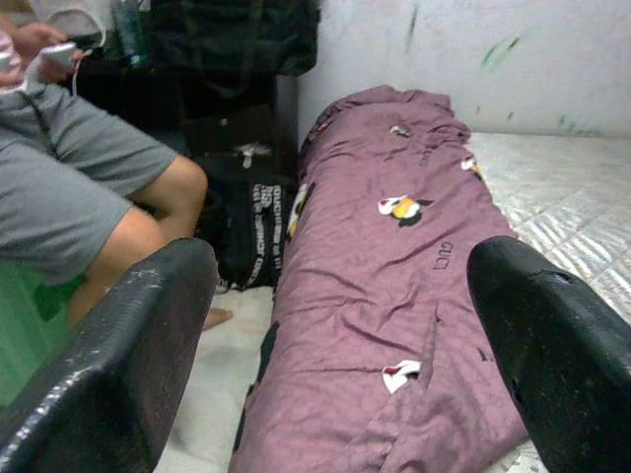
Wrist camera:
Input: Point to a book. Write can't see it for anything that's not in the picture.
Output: can't see it
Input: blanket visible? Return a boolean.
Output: true
